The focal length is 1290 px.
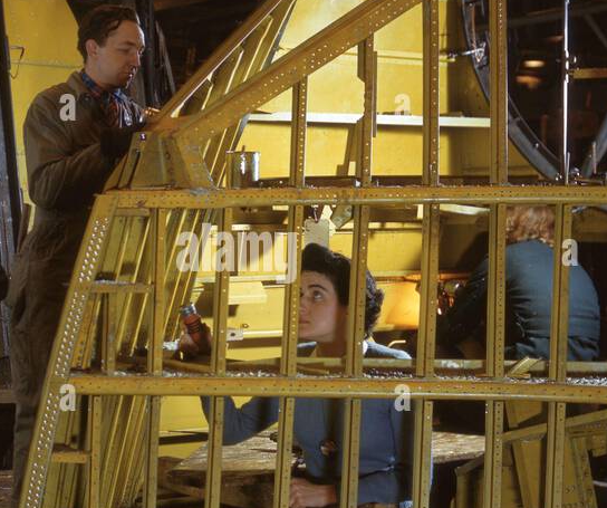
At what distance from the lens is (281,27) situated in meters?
5.23

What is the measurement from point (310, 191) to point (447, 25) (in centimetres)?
556

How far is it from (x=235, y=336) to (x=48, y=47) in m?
2.21

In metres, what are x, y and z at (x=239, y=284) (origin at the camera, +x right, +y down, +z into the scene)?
(-0.43, 0.20, 8.67)

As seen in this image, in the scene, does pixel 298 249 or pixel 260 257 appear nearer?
pixel 298 249

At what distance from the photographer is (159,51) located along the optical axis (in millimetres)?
8984

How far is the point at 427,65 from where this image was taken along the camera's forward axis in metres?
4.19

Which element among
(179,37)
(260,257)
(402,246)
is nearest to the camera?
(260,257)

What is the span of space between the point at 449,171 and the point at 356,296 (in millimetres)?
5663

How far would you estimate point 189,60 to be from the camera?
15.1 m

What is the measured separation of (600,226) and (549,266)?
2038 mm

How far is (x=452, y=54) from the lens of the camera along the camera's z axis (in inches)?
356

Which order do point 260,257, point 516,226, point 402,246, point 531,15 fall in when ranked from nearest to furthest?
point 516,226
point 260,257
point 402,246
point 531,15

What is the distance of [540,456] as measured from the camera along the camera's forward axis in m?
4.69

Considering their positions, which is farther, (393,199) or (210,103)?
(210,103)

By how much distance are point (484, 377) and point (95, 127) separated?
7.46 feet

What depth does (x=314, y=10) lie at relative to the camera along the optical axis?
869 centimetres

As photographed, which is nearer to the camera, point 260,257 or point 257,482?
point 257,482

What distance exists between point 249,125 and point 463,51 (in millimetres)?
1561

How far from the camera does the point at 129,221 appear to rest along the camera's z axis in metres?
4.61

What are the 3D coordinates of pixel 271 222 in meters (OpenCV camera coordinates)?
(-0.19, -0.18, 7.56)

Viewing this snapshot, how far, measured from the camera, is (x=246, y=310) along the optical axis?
8.85 meters

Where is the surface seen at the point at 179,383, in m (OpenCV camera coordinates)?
(-0.40, 0.42, 4.17)
